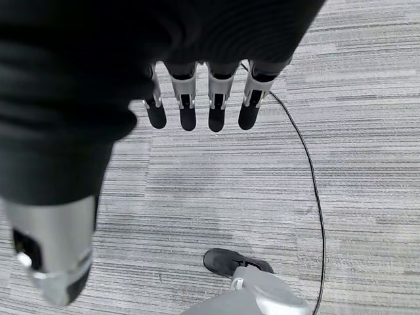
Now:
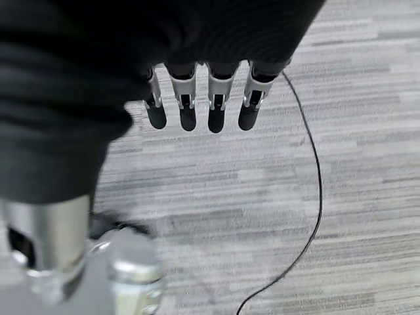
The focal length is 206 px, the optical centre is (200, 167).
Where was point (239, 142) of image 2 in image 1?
[236, 206]
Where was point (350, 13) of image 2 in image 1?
[379, 60]
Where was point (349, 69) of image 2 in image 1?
[372, 129]
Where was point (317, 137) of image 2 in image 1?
[325, 208]
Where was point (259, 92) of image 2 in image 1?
on the gripper
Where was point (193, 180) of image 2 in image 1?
[185, 242]
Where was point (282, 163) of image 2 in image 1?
[282, 235]
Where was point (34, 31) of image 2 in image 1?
on the gripper
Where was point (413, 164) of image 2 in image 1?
out of view
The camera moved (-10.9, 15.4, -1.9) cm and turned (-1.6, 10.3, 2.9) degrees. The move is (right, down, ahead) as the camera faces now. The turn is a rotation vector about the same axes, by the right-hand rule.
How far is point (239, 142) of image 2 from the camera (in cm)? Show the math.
Match in image 1: (236, 206)
Lens distortion: small
With the camera's turn undone = (236, 206) rotated by (1.6, -10.3, -2.9) degrees = (200, 199)
Disparity in y = 199 - 142 = 57 px
Pixels from centre = 199 - 167 = 32 px
Depth = (focal length * move down - pixels from centre * move ahead) / disparity = (206 * 15.4 - 32 * (-1.9)) / 57 = (3172.4 - (-60.8)) / 57 = 3233.2 / 57 = 56.7 cm
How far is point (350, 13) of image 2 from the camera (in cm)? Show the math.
Match in image 1: (379, 60)
Lens distortion: small
With the camera's turn undone = (379, 60) rotated by (1.6, -10.3, -2.9) degrees = (319, 59)
Disparity in y = 59 - 13 = 46 px
Pixels from centre = 59 - 167 = -108 px
Depth = (focal length * move down - pixels from centre * move ahead) / disparity = (206 * 15.4 - (-108) * (-1.9)) / 46 = (3172.4 - 205.2) / 46 = 2967.2 / 46 = 64.5 cm
